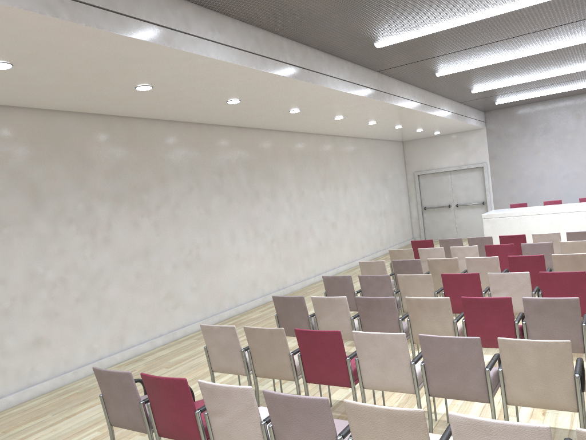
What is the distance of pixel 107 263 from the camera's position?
23.4ft

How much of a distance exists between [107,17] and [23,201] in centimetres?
312

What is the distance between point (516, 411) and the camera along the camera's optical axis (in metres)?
3.93

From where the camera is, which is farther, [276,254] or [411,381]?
[276,254]

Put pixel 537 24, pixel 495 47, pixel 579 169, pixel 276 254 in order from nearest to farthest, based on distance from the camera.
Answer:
pixel 537 24
pixel 495 47
pixel 276 254
pixel 579 169

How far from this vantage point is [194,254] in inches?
338

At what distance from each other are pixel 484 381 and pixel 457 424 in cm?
132

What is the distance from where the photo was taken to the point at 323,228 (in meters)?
12.4

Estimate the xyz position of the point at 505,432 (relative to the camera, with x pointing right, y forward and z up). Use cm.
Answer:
(96, 230, -96)

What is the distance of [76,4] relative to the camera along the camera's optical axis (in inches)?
151

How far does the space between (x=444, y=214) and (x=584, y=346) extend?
13053 millimetres

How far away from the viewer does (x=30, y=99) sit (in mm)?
5897

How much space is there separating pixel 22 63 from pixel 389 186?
42.3 feet

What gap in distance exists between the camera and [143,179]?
780 centimetres

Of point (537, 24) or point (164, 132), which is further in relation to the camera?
point (164, 132)

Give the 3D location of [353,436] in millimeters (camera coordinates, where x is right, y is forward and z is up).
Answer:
(334, 2785, -1186)

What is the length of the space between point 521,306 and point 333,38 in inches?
158

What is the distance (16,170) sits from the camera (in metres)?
6.15

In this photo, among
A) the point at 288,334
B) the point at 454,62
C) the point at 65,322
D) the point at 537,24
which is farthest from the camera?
the point at 454,62

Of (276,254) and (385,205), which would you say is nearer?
(276,254)

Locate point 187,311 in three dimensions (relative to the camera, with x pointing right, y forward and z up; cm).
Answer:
(-173, 837, -151)

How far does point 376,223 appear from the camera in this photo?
49.7 ft

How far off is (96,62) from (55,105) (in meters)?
1.87
